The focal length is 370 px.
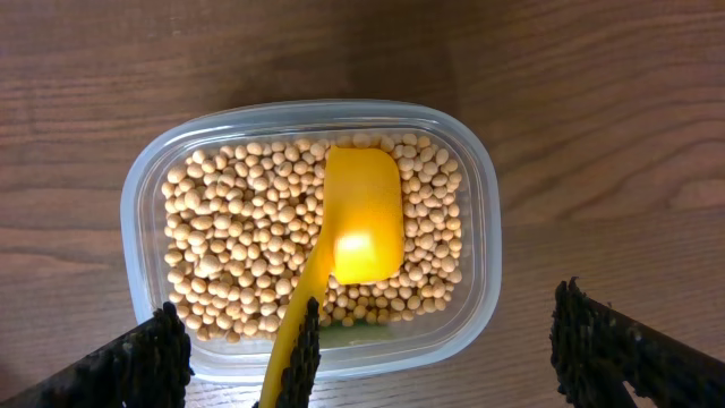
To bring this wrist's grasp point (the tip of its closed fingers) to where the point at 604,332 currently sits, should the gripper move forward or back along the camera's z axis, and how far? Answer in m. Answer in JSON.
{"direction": "back", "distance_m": 0.018}

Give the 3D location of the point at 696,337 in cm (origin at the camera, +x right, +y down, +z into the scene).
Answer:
(22.7, 9.1, 24.6)

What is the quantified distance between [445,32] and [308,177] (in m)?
0.13

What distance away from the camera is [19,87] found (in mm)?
207

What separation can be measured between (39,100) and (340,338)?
0.22 m

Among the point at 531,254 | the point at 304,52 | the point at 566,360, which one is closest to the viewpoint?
the point at 566,360

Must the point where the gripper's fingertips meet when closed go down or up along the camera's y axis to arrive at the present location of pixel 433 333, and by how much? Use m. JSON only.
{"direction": "down", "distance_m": 0.026}

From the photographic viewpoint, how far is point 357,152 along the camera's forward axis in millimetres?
159

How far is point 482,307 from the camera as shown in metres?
0.16

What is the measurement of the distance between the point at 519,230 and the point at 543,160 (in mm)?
46

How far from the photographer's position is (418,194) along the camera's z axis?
0.17 m

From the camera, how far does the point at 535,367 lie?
0.24m

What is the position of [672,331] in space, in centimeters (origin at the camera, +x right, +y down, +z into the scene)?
(21.0, 8.7, 24.4)

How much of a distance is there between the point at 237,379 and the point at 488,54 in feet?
0.72

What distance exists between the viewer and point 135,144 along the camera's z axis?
0.21 m

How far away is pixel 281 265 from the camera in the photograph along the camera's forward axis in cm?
16.9

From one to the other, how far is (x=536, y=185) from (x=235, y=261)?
18.2cm

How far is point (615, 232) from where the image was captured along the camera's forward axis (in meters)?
0.24

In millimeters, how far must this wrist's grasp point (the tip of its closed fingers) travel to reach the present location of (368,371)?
80

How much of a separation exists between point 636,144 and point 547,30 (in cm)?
9.1

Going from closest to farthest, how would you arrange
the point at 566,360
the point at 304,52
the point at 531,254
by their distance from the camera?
1. the point at 566,360
2. the point at 304,52
3. the point at 531,254

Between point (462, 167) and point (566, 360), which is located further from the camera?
point (462, 167)

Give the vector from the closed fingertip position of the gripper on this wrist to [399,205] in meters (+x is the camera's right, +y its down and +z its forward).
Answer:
(0.018, -0.033, 0.064)

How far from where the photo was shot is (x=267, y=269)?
16.8 cm

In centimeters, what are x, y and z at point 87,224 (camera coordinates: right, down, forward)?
(-16.2, 1.3, 21.7)

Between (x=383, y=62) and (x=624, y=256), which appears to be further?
(x=624, y=256)
